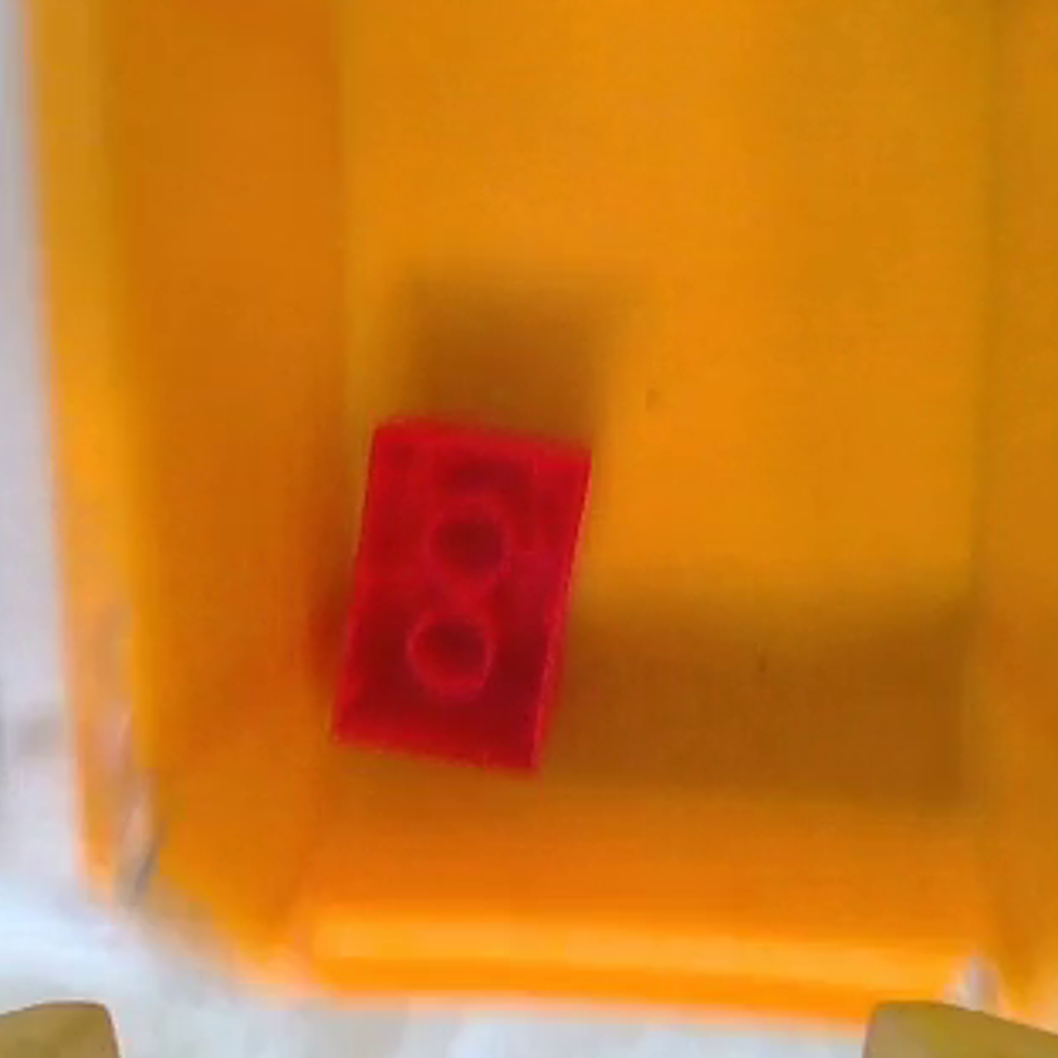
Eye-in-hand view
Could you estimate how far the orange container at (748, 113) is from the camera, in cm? Close to 19.9cm.
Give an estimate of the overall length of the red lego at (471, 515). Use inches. 1.9in end to end.
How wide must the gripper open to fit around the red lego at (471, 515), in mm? 32mm, roughly.
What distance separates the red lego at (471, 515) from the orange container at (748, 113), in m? 0.074m
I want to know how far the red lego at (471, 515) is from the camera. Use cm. It's roughly 19.3cm from the lens.
